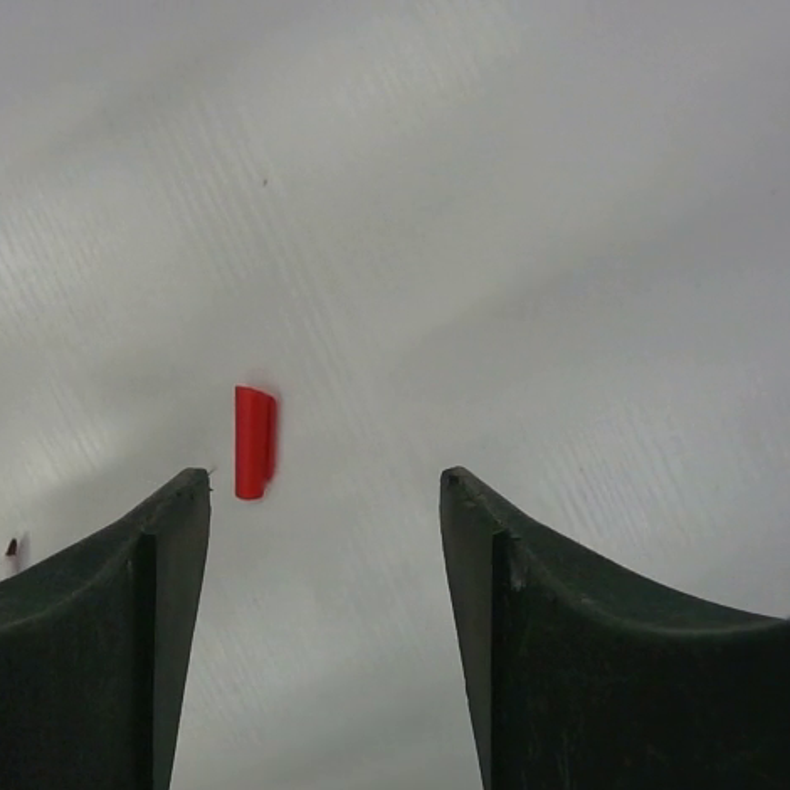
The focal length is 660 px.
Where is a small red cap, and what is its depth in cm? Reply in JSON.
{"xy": [256, 407], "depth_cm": 23.8}
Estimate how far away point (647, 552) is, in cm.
23.5
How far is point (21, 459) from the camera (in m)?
0.261
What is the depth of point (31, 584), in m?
0.084
